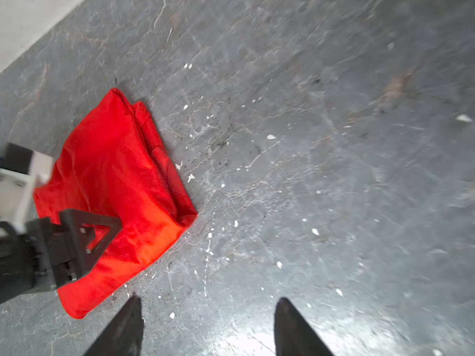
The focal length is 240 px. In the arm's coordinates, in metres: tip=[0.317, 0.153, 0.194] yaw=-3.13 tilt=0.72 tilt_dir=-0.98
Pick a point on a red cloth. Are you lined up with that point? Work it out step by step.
Red cloth: at (114, 172)
Going straight down, the gripper lands at: (280, 240)
Error right in the picture ≈ -0.217 m
Error up in the picture ≈ 0.080 m
Picture right, in the arm's axes = (cos(yaw), sin(yaw)) = (cos(-3.13), sin(-3.13)) = (-1.000, -0.012)
Picture up, in the arm's axes = (-sin(yaw), cos(yaw)) = (0.012, -1.000)
Move = error right × picture right + error up × picture up = -0.217 × (-1.000, -0.012) + 0.080 × (0.012, -1.000) = (0.218, -0.077) m
Goal = tip + move = (0.317, 0.153) + (0.218, -0.077) = (0.535, 0.076) m
Length of the move = √(0.218² + (-0.077)²) = 0.231 m
Lined up (within 0.02 m)? 0.231 ≥ 0.02, so no
